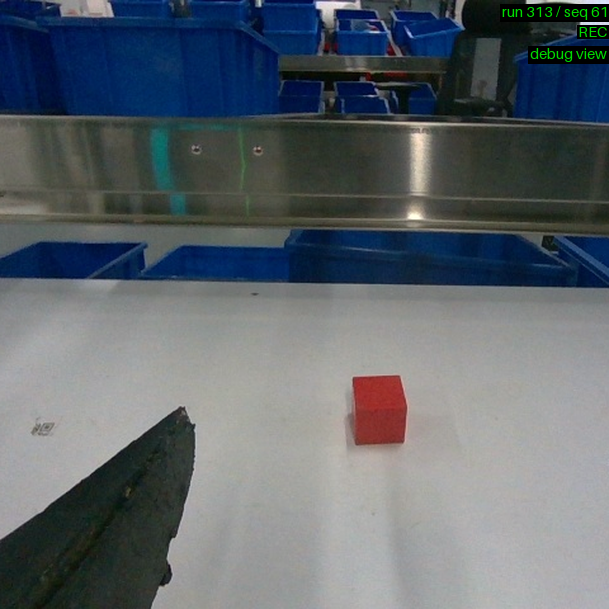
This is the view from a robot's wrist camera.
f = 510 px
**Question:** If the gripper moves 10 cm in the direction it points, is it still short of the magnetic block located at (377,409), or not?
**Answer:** Yep.

